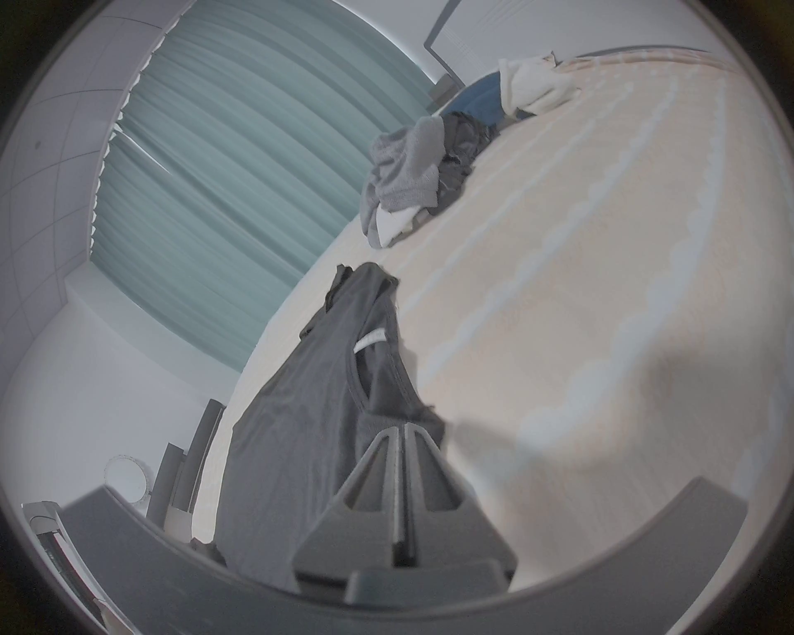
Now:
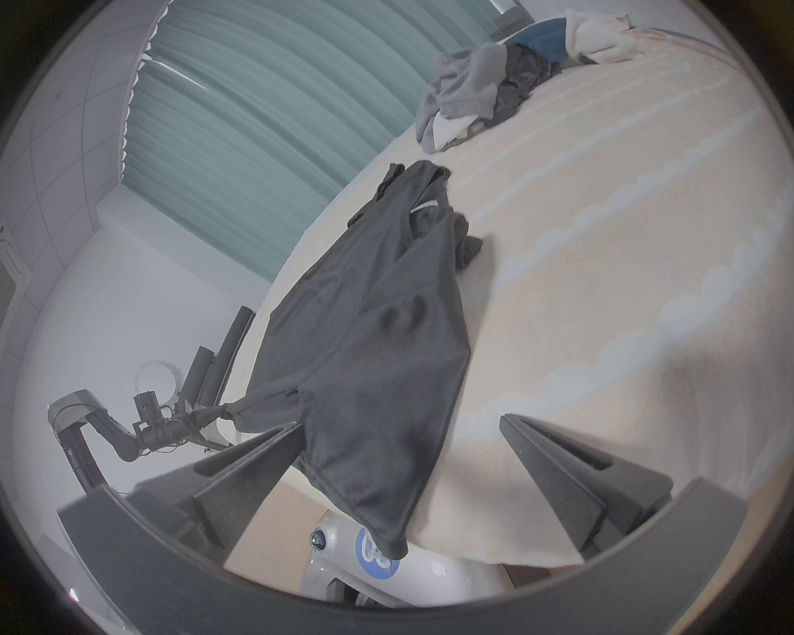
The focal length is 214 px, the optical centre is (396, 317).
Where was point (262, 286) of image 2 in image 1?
[230, 377]
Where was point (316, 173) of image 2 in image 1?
[276, 261]
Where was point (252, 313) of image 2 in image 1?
[221, 408]
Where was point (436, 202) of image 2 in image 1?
[383, 333]
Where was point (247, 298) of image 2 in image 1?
[215, 390]
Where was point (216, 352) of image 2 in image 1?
[186, 450]
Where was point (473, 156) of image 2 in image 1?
[422, 258]
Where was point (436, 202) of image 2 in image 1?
[383, 334]
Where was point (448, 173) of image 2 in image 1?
[395, 282]
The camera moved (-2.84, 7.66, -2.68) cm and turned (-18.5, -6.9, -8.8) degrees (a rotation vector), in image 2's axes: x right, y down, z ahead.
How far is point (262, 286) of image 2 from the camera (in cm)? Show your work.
Same point in image 1: (230, 377)
Lens distortion: too large to triangulate
Depth ~ 242.7 cm
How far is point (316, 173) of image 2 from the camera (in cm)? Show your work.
Same point in image 1: (276, 261)
Lens distortion: too large to triangulate
Depth ~ 141.0 cm
